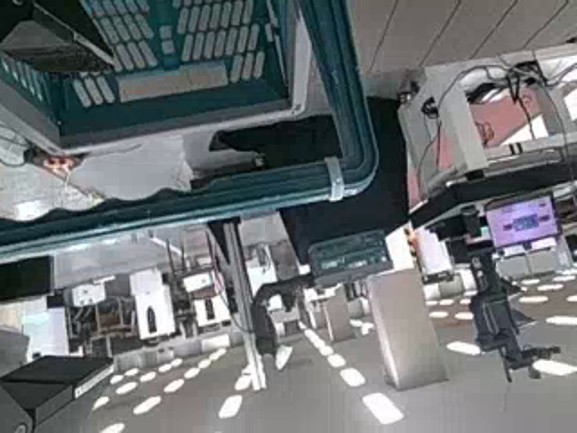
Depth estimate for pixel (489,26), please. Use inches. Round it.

20 inches

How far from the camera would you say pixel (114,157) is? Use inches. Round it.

95 inches

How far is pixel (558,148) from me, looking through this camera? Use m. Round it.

1.82 metres

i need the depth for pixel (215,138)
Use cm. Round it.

240 centimetres

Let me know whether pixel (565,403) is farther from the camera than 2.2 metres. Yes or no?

yes

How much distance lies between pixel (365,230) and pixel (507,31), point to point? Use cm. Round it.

184 centimetres

